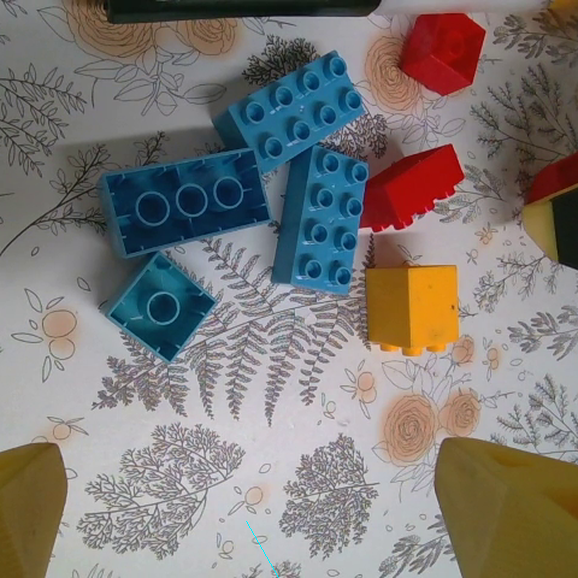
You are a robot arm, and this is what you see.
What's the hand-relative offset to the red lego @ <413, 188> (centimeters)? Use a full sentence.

I can touch the red lego @ <413, 188> with my fingertips by moving 7.8 cm right, 1.9 cm up and 14.8 cm forward.

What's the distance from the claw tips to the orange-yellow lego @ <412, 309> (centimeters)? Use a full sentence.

The straight-line distance between the gripper tips and the orange-yellow lego @ <412, 309> is 15.0 cm.

